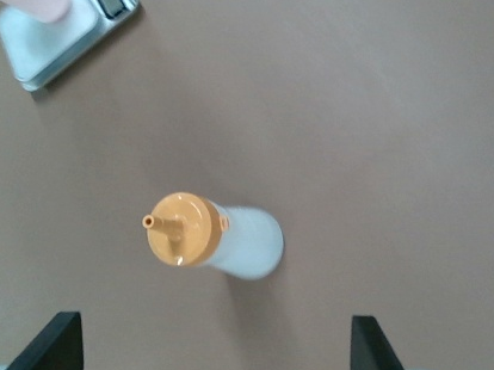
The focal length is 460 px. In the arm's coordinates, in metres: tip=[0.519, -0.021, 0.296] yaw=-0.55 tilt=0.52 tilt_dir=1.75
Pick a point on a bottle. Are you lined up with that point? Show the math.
Bottle: pixel (212, 238)
Going straight down, the gripper lands at: (351, 296)
Offset right in the picture ~ -0.071 m
Offset up in the picture ~ 0.045 m
Picture right, in the arm's axes = (cos(yaw), sin(yaw)) = (cos(-0.55), sin(-0.55)) = (0.853, -0.523)
Picture up, in the arm's axes = (-sin(yaw), cos(yaw)) = (0.523, 0.853)
Move = offset right * picture right + offset up * picture up = -0.071 * (0.853, -0.523) + 0.045 * (0.523, 0.853) = (-0.037, 0.076) m
Target = tip + move = (0.519, -0.021) + (-0.037, 0.076) = (0.482, 0.055) m
Length of the move = sqrt((-0.037)**2 + 0.076**2) = 0.085 m
Lined up (within 0.02 m)? 0.085 >= 0.02, so no
